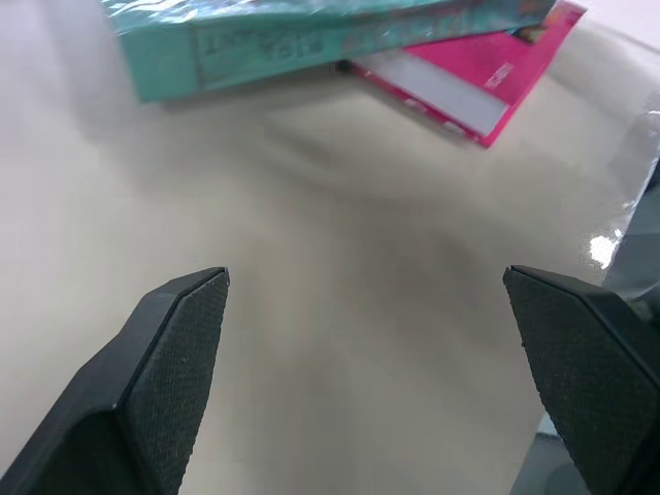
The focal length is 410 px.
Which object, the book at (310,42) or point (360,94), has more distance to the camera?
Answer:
point (360,94)
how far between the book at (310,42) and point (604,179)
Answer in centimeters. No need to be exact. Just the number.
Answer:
17
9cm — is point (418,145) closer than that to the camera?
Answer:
no
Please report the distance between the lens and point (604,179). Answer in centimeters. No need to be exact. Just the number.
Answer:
22
